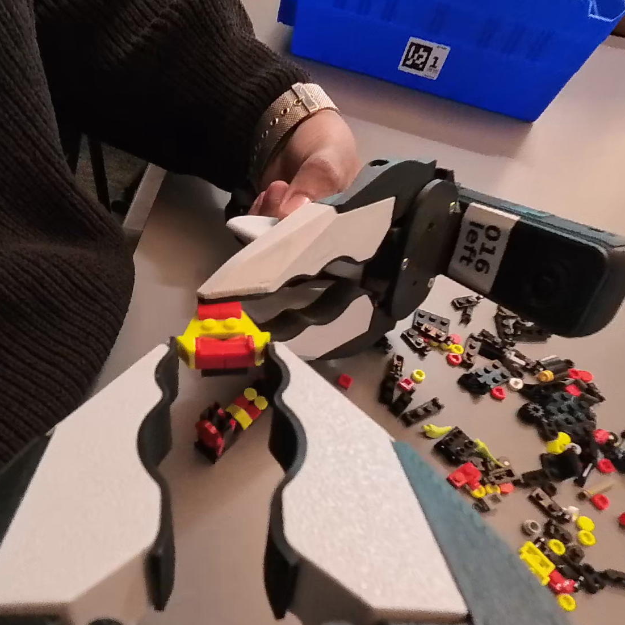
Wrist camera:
<question>At what distance from the camera does the surface at [467, 379] appear?
Options: 0.15 m | 0.32 m | 1.52 m | 0.70 m</question>
<answer>0.32 m</answer>
<question>How far into the scene is the surface at [173, 230], counting from the camera?
Options: 0.66 m | 0.34 m</question>
<answer>0.34 m</answer>
<question>distance from camera to the surface at [161, 284]?
Options: 0.31 m | 0.68 m | 1.01 m | 0.46 m</question>
<answer>0.31 m</answer>
<question>The surface at [133, 421] — depth?
Options: 0.09 m | 0.05 m</question>
<answer>0.09 m</answer>
<question>So how far away from us is the surface at [317, 29] in this picture?
Options: 0.27 m | 0.52 m</question>
<answer>0.52 m</answer>
